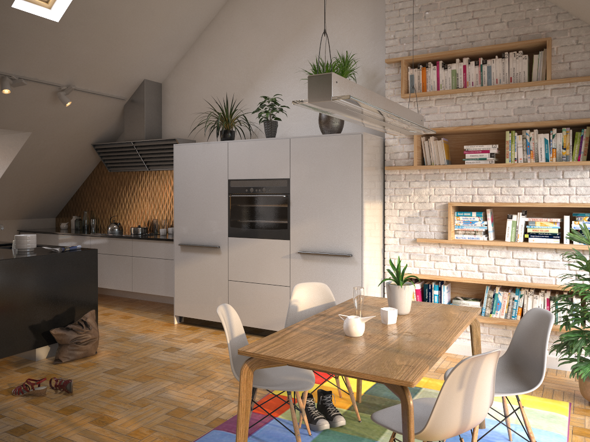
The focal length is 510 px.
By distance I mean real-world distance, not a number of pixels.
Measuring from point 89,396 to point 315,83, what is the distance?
2.89m

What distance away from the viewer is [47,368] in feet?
13.9

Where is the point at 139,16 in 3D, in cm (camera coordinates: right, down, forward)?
(-173, -203, 565)

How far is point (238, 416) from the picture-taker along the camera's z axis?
226cm

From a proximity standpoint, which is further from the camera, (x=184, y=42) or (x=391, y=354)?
(x=184, y=42)

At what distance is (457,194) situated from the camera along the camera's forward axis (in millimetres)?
4631

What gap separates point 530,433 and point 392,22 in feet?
12.2

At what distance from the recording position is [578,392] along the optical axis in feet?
12.2

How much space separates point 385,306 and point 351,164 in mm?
1760

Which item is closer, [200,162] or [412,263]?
[412,263]

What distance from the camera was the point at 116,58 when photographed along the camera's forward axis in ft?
19.5

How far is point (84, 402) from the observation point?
3550 millimetres

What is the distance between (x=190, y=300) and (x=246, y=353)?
346 cm

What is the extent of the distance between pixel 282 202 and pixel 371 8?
225cm

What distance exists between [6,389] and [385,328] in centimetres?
294

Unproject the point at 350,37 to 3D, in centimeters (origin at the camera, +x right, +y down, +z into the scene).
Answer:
(59, -173, 544)

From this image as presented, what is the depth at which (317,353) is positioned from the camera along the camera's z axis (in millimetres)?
2211

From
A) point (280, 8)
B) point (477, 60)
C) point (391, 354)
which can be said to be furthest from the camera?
point (280, 8)

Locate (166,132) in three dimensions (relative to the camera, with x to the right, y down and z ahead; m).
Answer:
(-1.70, -0.88, 6.75)

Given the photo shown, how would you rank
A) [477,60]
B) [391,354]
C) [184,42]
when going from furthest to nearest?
[184,42]
[477,60]
[391,354]

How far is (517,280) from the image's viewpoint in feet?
14.4

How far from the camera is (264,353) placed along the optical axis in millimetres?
2211

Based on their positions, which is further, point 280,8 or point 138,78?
point 138,78
